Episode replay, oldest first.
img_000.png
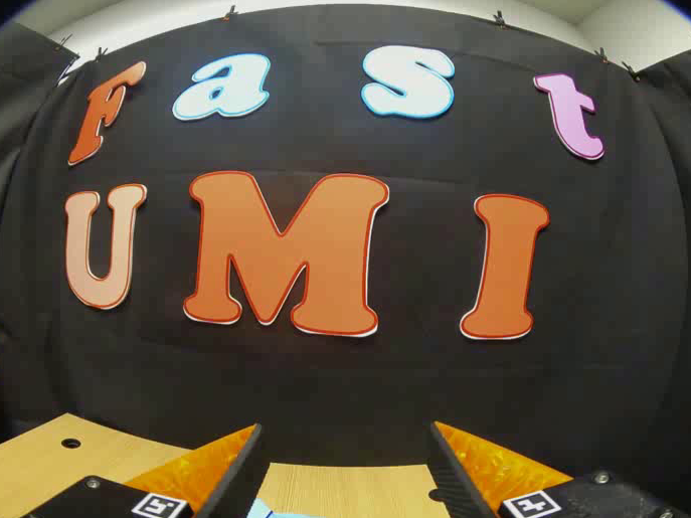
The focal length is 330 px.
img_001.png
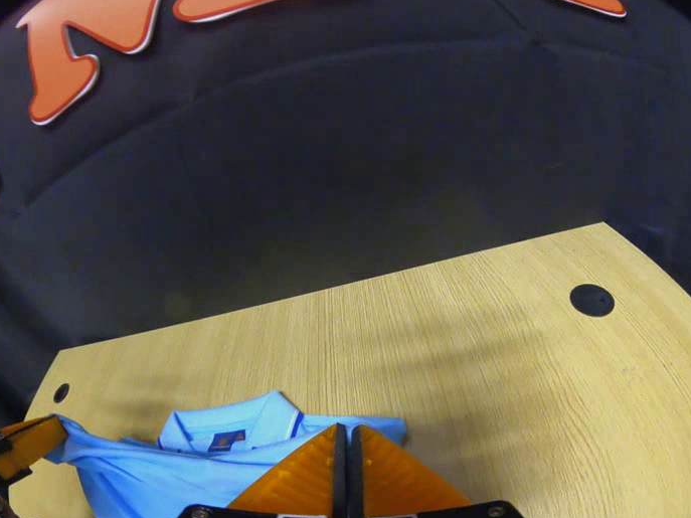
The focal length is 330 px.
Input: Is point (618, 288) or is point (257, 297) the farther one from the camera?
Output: That would be point (257, 297).
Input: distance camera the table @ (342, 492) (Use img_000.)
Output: Somewhere near 46.1 cm.
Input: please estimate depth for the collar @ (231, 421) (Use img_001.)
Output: 26.4 cm, roughly.
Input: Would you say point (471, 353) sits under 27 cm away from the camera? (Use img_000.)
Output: no
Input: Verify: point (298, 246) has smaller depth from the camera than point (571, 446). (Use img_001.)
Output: no
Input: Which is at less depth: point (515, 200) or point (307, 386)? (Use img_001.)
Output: That's point (307, 386).
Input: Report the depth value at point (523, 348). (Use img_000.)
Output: Close to 54.9 cm.
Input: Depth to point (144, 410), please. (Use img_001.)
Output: Maybe 29.5 cm.
